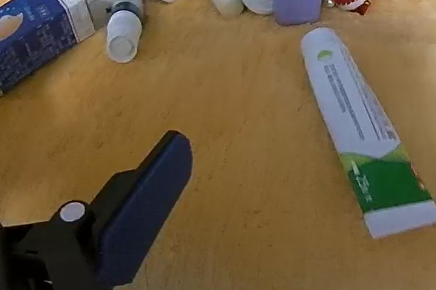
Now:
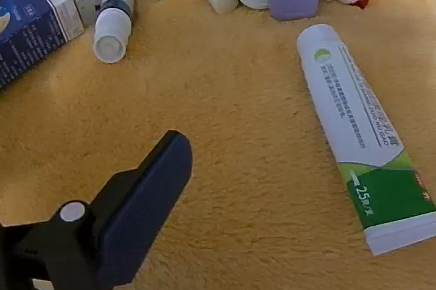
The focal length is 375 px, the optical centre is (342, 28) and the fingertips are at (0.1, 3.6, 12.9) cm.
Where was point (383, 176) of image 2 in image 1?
[381, 166]
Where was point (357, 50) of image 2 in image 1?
[357, 52]
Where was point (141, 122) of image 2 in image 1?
[153, 116]
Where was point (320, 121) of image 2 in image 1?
[322, 116]
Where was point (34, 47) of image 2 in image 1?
[47, 45]
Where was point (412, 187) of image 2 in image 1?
[408, 178]
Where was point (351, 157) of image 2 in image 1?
[351, 148]
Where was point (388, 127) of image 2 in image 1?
[386, 122]
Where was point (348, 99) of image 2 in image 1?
[349, 96]
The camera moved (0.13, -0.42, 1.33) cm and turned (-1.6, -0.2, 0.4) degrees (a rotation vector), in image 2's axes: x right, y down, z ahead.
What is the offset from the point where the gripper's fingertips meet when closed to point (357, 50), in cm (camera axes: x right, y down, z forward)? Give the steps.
In image 1: (357, 52)
Lens distortion: small
Without the rotation = (357, 52) rotated by (1.6, 0.2, -0.4) degrees = (358, 41)
Disparity in y = 41 - 50 = -9 px, too small to triangulate
Estimated depth ≈ 21.4 cm
Right of the camera = (x - centre x) * depth / focal length = (357 - 342) * 21.4 / 375 = 0.9 cm
Down from the camera = (y - centre y) * depth / focal length = (50 - 28) * 21.4 / 375 = 1.3 cm
From the fingertips = (right, down, depth) - fingertips = (0.9, 1.3, 21.4) - (0.1, 3.6, 12.9) = (0.8, -2.3, 8.5) cm
Between the fingers? no
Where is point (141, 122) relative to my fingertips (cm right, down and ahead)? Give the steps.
In image 1: (153, 116)
Lens distortion: too large to triangulate
Estimated depth ≈ 15.3 cm
Right of the camera ≈ -9.4 cm
Down from the camera ≈ 4.4 cm
From the fingertips = (right, down, depth) - fingertips = (-9.4, 4.4, 15.3) - (0.1, 3.6, 12.9) = (-9.5, 0.8, 2.4) cm
Between the fingers? no
